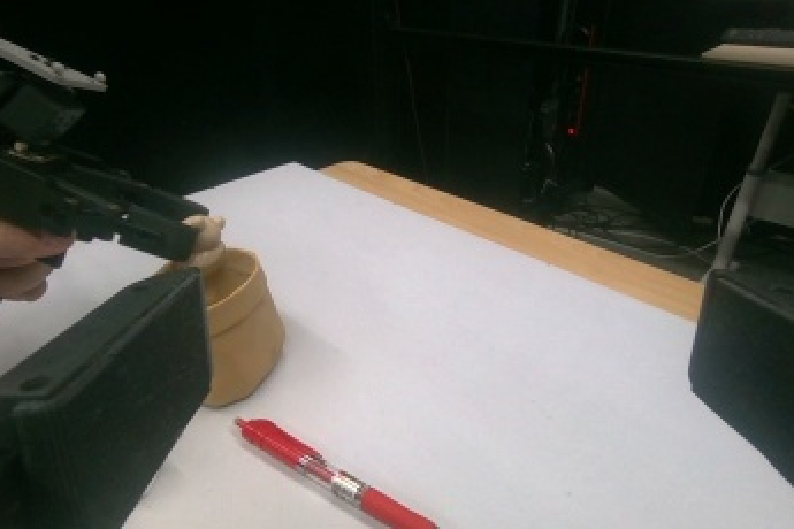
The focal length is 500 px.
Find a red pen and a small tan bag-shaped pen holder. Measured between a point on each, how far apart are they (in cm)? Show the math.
Red pen: pixel (263, 433), depth ~ 28.4 cm
Small tan bag-shaped pen holder: pixel (245, 327), depth ~ 30.2 cm
Offset across the image ~ 6.0 cm
Depth offset = 30.2 - 28.4 = 1.8 cm
Straight-line distance = sqrt(offset across the image**2 + depth offset**2) = sqrt(6.0**2 + 1.8**2) = 6.3 cm
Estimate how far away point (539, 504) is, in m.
0.257
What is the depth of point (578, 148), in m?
2.104
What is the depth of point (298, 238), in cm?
51.2
